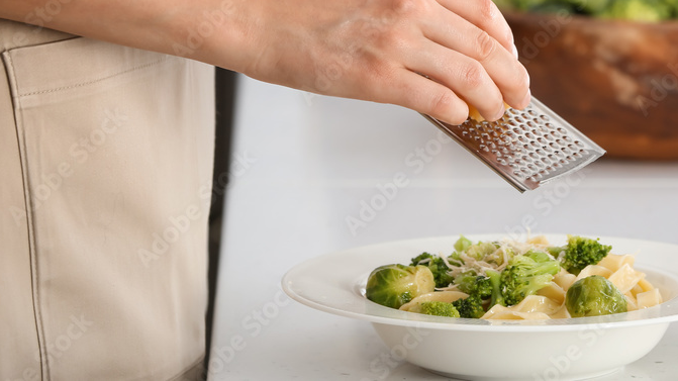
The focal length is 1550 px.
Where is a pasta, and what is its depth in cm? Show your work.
Position in the image: (517, 282)
Opposite edges: (366, 288), (655, 286)
Span in the image = sqrt((655 - 366)^2 + (288 - 286)^2) = 289 px
Real span: about 15.7 cm
Depth = focal length * real span / span in the image = 1550 * 15.7 / 289 = 84.2 cm
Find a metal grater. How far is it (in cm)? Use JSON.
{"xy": [492, 144], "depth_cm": 91.5}
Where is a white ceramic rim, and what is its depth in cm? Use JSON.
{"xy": [653, 258], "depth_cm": 90.6}
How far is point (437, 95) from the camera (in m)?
0.823
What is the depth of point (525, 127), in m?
0.923
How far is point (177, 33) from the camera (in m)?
0.808
